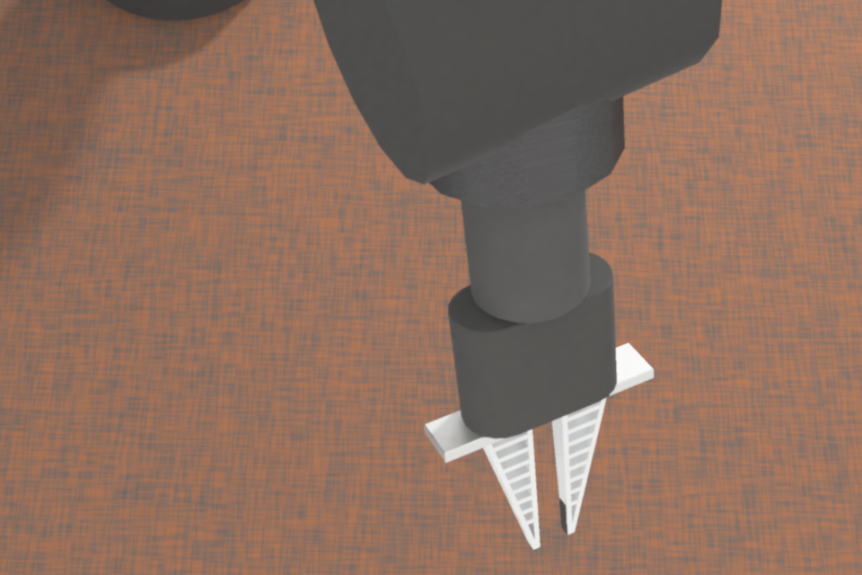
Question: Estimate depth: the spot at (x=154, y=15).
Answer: 0.955 m

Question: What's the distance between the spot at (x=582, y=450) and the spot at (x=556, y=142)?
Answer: 0.201 m

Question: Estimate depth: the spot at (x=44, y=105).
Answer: 0.935 m

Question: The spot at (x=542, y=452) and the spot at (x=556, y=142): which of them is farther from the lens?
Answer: The spot at (x=542, y=452)

